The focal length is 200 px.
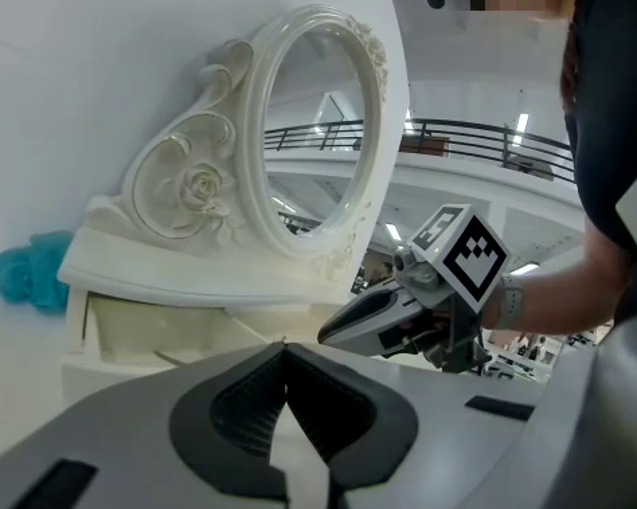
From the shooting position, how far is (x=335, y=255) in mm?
634

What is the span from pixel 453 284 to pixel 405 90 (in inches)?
48.43

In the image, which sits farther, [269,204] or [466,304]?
[269,204]

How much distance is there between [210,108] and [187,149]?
68mm

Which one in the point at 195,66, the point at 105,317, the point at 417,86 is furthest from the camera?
the point at 417,86

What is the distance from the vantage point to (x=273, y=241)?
376 millimetres

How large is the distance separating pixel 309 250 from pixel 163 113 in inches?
15.69

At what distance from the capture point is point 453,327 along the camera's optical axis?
6.25 inches

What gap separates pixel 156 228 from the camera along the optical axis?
8.01 inches

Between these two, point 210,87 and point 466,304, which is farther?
point 210,87

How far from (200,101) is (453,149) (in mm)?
3499

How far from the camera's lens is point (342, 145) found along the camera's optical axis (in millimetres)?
3717

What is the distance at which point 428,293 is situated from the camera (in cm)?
17.4

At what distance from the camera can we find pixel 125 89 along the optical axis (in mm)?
136

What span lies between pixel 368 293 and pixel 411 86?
18.306 feet

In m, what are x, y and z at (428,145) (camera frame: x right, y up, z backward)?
(1.747, 1.646, -2.816)

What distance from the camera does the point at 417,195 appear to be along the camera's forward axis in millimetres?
2991

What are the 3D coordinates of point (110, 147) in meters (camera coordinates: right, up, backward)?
(-0.247, 0.133, -0.150)

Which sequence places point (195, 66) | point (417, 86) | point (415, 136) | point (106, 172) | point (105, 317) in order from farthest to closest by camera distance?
point (417, 86) → point (415, 136) → point (195, 66) → point (106, 172) → point (105, 317)

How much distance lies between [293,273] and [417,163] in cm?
291.2

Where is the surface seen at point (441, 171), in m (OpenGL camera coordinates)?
(1.674, 1.081, -2.475)

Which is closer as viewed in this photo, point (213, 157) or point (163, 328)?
point (163, 328)

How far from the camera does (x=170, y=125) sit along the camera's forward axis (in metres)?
0.184
